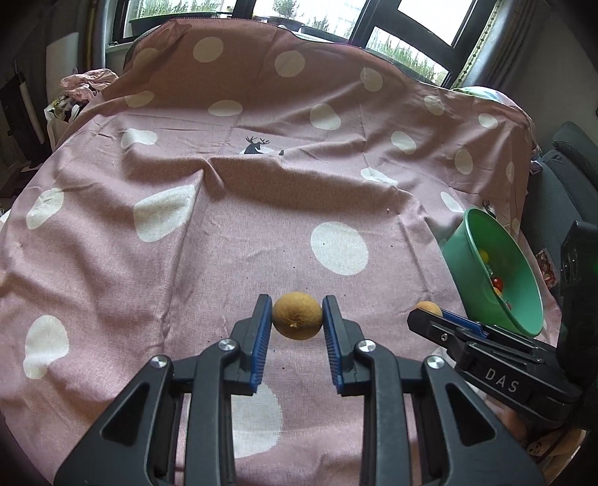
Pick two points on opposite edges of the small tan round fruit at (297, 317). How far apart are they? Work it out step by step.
True span: about 2.5 cm
Opposite edges: (297, 291), (297, 340)
Span in the image = 340 - 291 = 49 px
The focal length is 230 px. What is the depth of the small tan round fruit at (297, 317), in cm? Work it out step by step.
Depth = focal length * true span / span in the image = 230 * 2.5 / 49 = 11.7 cm
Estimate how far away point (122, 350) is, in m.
0.11
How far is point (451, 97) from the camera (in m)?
0.46
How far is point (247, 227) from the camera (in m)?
0.23
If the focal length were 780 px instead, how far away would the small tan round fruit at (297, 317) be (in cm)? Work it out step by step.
Depth = focal length * true span / span in the image = 780 * 2.5 / 49 = 39.8 cm
